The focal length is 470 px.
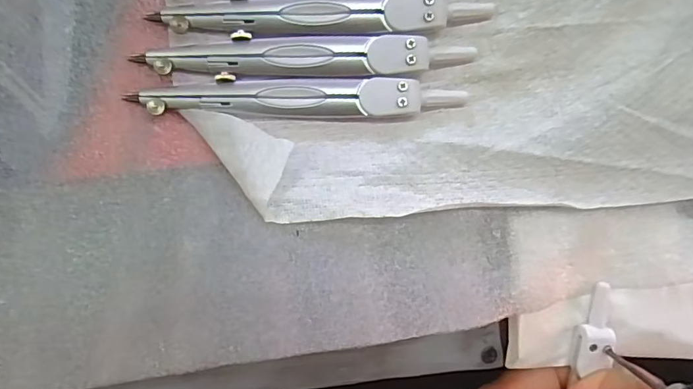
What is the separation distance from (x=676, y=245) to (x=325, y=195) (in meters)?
0.15

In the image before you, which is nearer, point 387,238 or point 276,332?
point 276,332

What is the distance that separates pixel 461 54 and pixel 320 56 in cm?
5.5

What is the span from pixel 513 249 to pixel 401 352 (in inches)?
2.46

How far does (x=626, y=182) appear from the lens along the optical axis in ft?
0.65

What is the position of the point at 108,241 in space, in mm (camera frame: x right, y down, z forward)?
(-90, 18, 175)

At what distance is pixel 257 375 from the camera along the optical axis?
0.628 feet

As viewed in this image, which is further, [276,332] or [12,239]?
[12,239]

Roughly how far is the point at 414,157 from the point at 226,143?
0.234 ft

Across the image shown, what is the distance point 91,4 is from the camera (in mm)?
176

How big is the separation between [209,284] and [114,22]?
0.11 m

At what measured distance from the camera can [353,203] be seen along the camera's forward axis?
0.17 metres

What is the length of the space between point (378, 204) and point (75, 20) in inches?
5.34

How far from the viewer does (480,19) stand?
18.3 cm

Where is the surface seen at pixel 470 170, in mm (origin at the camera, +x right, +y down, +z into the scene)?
(49, -9, 185)

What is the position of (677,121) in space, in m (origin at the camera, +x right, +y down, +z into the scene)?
(0.137, -0.030, 0.197)

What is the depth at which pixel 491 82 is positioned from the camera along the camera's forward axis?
190mm

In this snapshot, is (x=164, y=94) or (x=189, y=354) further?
(x=164, y=94)

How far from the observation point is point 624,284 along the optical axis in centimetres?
20.3

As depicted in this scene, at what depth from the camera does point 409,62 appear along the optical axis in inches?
6.99

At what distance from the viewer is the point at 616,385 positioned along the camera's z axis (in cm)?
19.5
